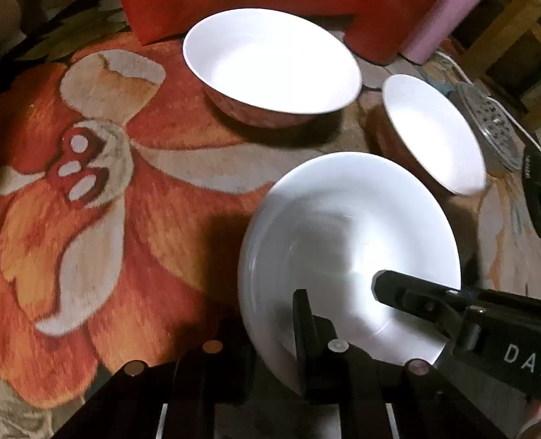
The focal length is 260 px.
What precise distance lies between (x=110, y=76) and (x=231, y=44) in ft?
0.342

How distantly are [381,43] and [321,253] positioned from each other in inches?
9.68

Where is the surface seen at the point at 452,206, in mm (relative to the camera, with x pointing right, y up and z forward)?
(167, 14, 199)

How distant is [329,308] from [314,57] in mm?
167

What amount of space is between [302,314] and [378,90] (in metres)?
0.236

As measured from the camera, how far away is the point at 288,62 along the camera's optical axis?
0.169 metres

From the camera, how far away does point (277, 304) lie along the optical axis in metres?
0.106

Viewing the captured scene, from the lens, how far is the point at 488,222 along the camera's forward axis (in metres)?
0.210

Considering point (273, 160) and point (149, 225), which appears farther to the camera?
point (273, 160)

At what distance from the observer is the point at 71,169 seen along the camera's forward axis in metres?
0.134

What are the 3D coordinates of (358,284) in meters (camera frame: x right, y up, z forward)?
(0.045, -0.034, 0.127)

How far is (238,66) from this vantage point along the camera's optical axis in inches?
6.49

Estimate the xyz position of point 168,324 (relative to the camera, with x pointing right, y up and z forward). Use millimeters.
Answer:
(-54, -55, 123)

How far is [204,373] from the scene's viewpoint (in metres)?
0.062

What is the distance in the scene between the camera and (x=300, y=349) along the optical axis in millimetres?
75

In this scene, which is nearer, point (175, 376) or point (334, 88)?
point (175, 376)

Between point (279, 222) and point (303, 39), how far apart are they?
5.92 inches

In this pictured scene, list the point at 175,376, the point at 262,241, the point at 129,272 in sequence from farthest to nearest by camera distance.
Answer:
the point at 129,272
the point at 262,241
the point at 175,376

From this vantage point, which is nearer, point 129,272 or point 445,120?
point 129,272

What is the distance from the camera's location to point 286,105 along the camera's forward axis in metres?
0.167

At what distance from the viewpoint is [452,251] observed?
0.349 ft

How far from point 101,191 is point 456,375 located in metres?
0.297

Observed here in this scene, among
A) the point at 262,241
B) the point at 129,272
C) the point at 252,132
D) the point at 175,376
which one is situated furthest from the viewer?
the point at 252,132
